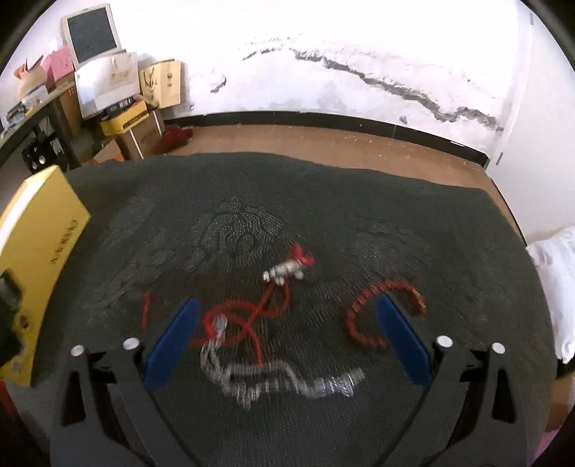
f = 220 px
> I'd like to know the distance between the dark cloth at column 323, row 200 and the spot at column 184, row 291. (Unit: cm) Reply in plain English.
The estimated distance from the spot at column 184, row 291 to the dark cloth at column 323, row 200 is 16.8 centimetres.
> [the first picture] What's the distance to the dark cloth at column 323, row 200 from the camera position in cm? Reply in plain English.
The distance from the camera to the dark cloth at column 323, row 200 is 23.6 centimetres.
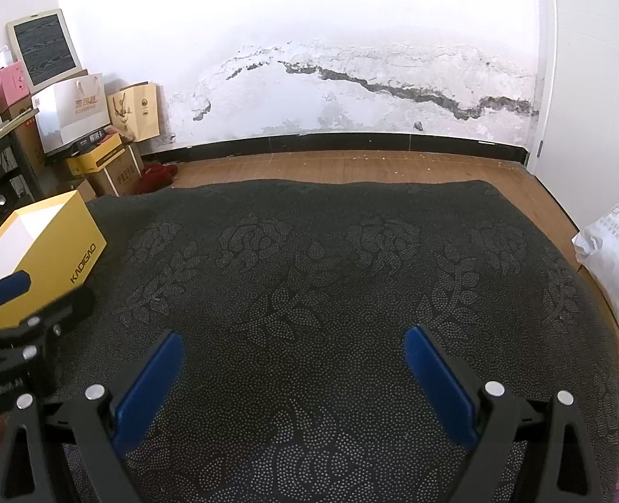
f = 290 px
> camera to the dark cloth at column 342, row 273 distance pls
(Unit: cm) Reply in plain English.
Along the camera's viewing axis, the dark cloth at column 342, row 273 is 30.1 centimetres out.
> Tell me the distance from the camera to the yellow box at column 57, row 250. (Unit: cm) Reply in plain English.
The distance between the lens and the yellow box at column 57, row 250 is 26.4 centimetres.
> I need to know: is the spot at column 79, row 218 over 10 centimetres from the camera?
Yes.
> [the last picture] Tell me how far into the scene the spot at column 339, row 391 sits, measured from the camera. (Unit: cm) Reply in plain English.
Seen from the camera, the spot at column 339, row 391 lies at a depth of 21.0 centimetres.
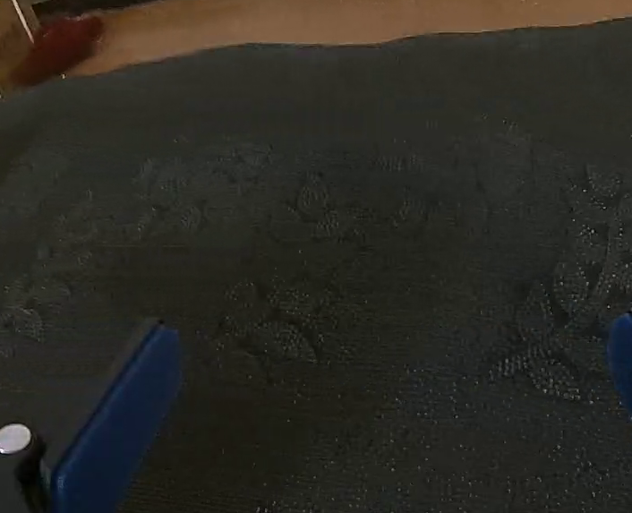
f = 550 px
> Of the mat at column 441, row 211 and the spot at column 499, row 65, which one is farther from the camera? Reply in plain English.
Between the spot at column 499, row 65 and the mat at column 441, row 211, the object deeper in the scene is the spot at column 499, row 65.
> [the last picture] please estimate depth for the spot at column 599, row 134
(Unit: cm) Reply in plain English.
Along the camera's viewing axis, the spot at column 599, row 134 is 28.6 centimetres out.
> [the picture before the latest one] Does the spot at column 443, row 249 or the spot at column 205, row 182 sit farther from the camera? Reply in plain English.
Of the two, the spot at column 443, row 249 and the spot at column 205, row 182, the farther is the spot at column 205, row 182.
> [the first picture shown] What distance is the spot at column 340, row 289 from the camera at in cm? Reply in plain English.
The camera is separated from the spot at column 340, row 289 by 17.2 centimetres.
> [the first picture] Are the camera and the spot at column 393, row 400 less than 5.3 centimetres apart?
No.
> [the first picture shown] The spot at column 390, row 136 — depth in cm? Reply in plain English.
In camera coordinates, the spot at column 390, row 136 has a depth of 122.8 centimetres.
